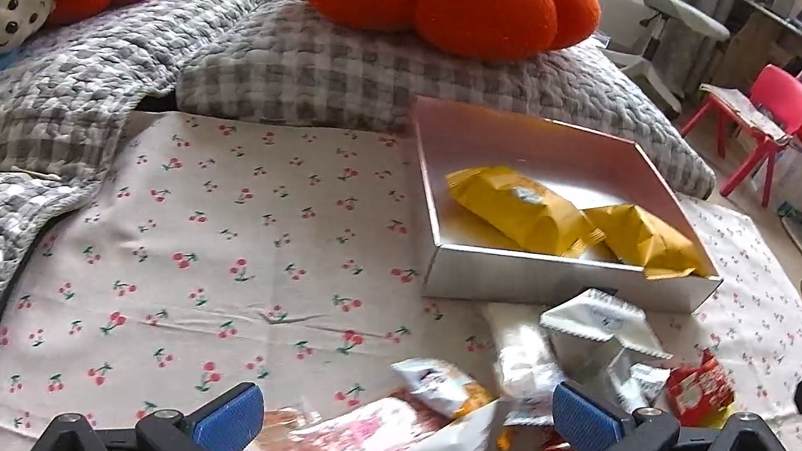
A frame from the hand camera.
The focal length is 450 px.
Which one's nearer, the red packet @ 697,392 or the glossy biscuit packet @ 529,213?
The red packet

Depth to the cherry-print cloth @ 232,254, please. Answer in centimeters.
29.0 centimeters

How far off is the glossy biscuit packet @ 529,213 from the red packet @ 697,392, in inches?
6.9 inches

